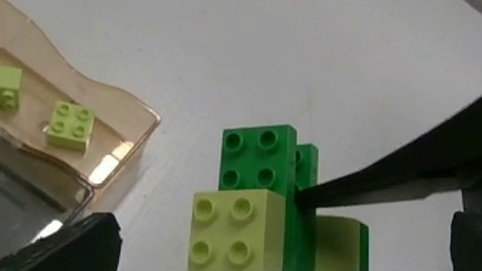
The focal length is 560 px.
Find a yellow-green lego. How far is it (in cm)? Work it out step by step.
Position in the image: (235, 225)
Edges: (192, 231), (283, 234)
Size in the image = √((283 - 192)² + (234 - 231)²) = 91 px
Real size ≈ 3.5 cm
Distance from the camera = focal length · real size / size in the image = 560 · 3.5 / 91 = 21.5 cm
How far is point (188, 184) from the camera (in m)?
0.51
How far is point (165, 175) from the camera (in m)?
0.50
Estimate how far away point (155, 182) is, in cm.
49.3
